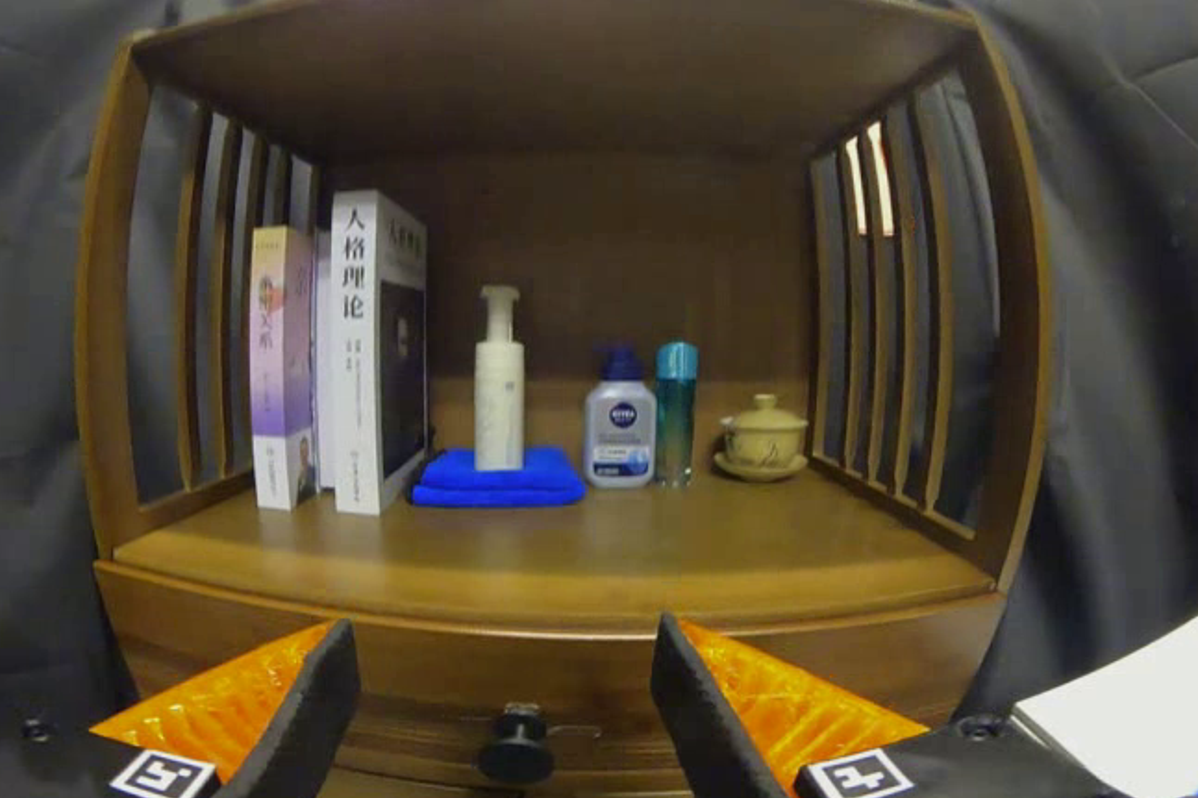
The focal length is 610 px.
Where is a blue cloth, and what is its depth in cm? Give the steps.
Pixel: (541, 484)
Opposite edges: (421, 476), (578, 476)
Size in the image = 578 - 421 = 157 px
Physical size ~ 12.2 cm
Distance from the camera = focal length * physical size / size in the image = 610 * 12.2 / 157 = 47.4 cm
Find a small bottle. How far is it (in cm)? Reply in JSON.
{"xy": [680, 360], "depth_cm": 50.5}
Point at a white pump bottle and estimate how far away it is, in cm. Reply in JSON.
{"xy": [499, 360], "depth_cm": 51.8}
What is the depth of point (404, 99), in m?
0.433
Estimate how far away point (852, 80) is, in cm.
34.2
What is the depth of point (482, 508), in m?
0.452
